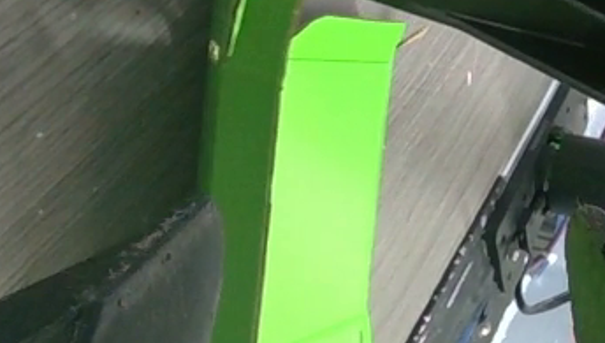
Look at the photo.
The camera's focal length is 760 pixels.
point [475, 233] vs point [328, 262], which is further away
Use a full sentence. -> Ranking point [475, 233] and point [328, 262] by depth, the farther comes out as point [475, 233].
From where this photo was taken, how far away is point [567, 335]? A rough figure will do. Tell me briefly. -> Measured from the camera, point [567, 335] is 75 cm away.
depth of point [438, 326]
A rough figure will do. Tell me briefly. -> The scene depth at point [438, 326] is 47 cm.
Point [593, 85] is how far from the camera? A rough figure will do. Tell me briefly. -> The scene depth at point [593, 85] is 19 cm.
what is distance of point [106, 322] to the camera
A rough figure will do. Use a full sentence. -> From the viewpoint of this photo, point [106, 322] is 9 cm away.
